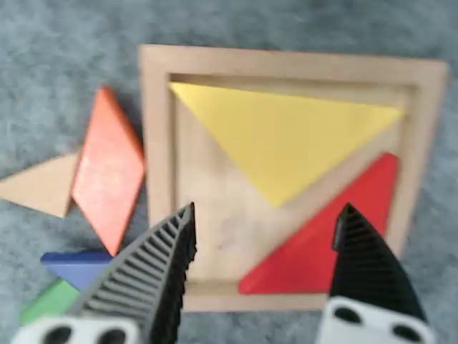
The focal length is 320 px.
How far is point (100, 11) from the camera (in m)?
0.123
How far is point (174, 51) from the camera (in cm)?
12.3
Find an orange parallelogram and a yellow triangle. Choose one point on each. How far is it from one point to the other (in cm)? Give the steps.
Orange parallelogram: pixel (107, 168), depth ≈ 13.5 cm
Yellow triangle: pixel (286, 136), depth ≈ 13.7 cm
Gap in the image plane ≈ 7.6 cm
Depth gap = 13.7 − 13.5 = 0.2 cm
Distance = √(gap in the image plane² + depth gap²) = √(7.6² + 0.2²) = 7.6 cm
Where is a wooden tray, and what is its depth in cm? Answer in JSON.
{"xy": [286, 61], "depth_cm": 12.6}
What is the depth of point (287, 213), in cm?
15.4
